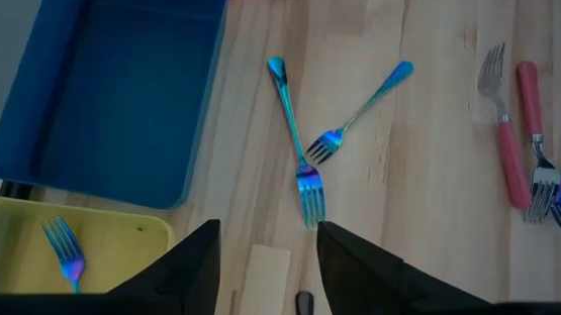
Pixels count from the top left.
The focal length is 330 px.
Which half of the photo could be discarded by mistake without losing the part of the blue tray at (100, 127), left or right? Right.
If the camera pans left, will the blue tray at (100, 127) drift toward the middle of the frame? Yes.
